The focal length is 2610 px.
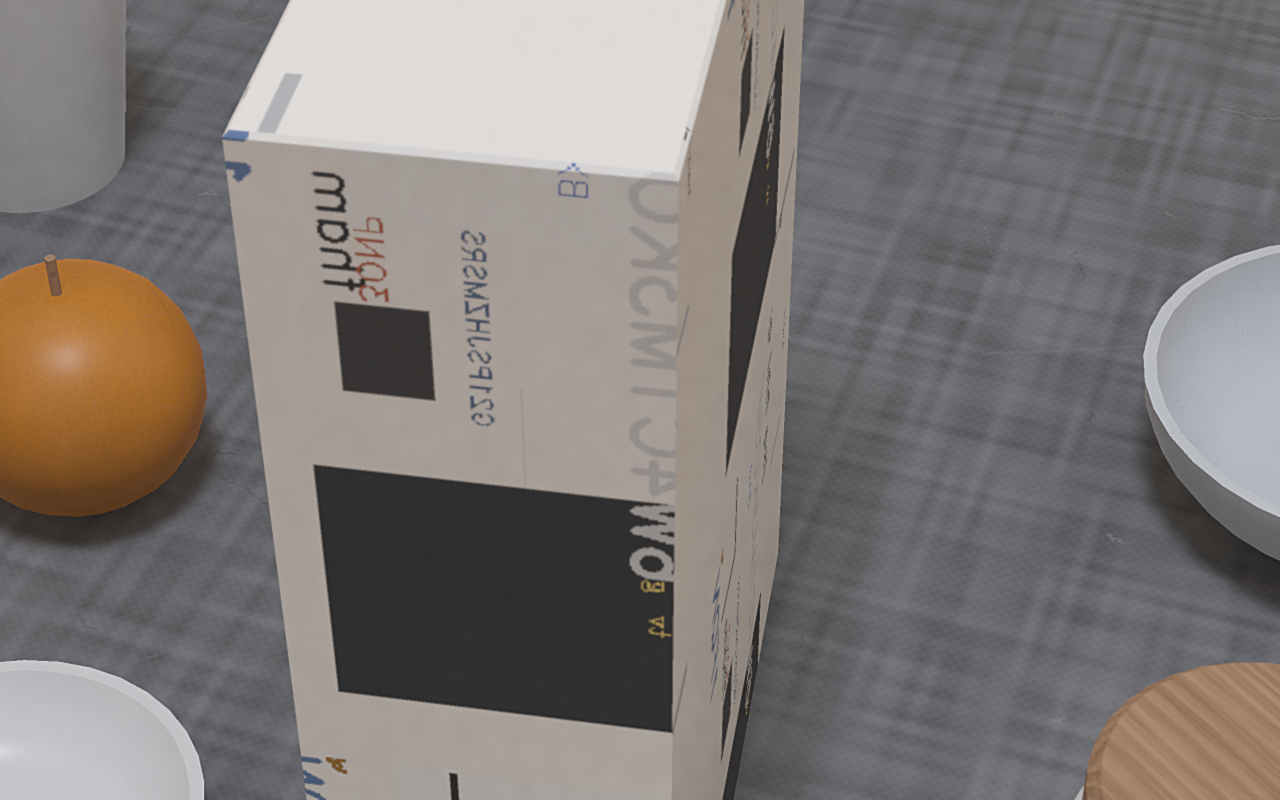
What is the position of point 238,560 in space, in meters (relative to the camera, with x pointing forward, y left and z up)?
(0.611, 0.094, -0.038)

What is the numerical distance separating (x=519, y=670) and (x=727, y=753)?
128 mm

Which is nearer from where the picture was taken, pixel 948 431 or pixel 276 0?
pixel 948 431

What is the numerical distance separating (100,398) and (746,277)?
0.639 feet

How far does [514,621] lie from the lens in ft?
1.31

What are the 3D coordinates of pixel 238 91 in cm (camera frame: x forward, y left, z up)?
(75.9, 11.7, 9.0)

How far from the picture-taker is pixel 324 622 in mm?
406

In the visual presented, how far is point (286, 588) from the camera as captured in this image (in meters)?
0.40

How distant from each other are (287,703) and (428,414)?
218mm

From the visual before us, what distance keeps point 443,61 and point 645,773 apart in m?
0.12

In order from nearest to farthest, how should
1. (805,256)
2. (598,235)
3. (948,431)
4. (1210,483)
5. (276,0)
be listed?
1. (598,235)
2. (1210,483)
3. (948,431)
4. (805,256)
5. (276,0)

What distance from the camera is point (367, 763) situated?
0.43 m

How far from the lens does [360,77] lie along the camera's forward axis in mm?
357

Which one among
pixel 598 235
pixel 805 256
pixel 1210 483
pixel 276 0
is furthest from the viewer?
pixel 276 0

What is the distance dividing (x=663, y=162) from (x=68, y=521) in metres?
0.32

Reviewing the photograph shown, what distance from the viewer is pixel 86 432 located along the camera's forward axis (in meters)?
0.59

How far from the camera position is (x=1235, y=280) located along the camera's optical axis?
64.2cm

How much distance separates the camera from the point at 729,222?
41.2cm

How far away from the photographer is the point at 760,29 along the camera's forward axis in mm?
429

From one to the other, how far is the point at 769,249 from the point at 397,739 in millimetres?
128

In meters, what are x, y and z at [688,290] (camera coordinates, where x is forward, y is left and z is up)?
(0.365, -0.007, 0.015)

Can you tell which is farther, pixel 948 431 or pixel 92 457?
pixel 948 431

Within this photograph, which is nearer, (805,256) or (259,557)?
(259,557)
